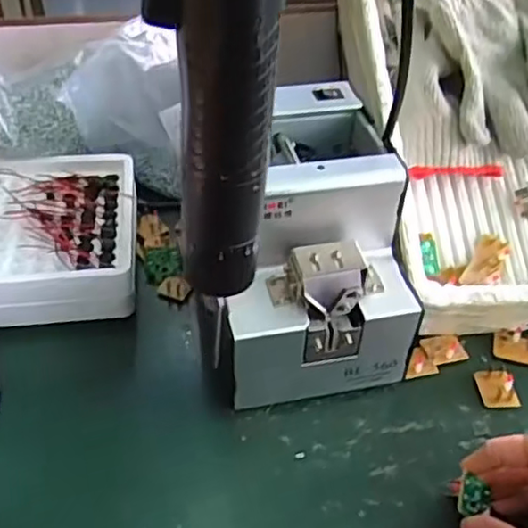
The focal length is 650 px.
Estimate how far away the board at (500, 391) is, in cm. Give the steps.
Edges: (473, 374), (520, 406)
Actual size ≈ 4.0 cm
Size in the image = sqrt((520 - 473)^2 + (406 - 374)^2) = 57 px
Distance = focal length * actual size / size in the image = 650 * 4.0 / 57 = 45.6 cm
